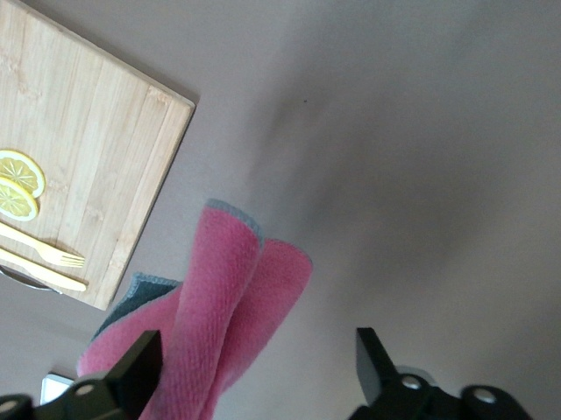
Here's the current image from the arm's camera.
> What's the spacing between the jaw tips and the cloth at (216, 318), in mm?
Roughly 23 mm.
